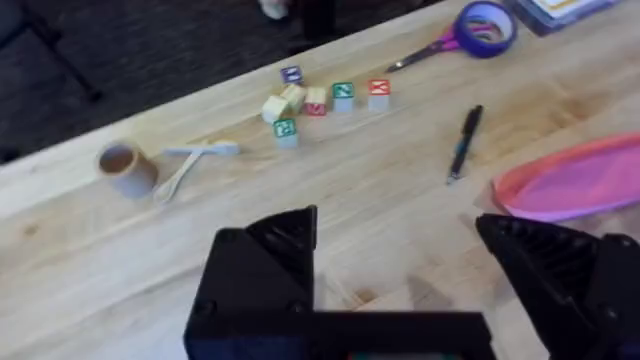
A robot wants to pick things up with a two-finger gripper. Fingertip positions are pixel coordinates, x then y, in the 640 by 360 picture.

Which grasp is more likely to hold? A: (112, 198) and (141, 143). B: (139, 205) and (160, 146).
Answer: A

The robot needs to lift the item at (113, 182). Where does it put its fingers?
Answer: [[106, 191], [151, 149]]

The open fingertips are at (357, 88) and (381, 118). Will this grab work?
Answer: No

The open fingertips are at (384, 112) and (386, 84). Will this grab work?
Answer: Yes

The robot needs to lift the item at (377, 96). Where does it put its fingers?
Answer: [[360, 97], [394, 98]]

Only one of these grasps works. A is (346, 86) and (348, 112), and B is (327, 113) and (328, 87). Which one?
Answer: A

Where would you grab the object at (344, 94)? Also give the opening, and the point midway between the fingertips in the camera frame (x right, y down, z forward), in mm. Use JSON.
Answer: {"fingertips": [[341, 80], [348, 119]], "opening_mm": 75, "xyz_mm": [41, -128, 552]}

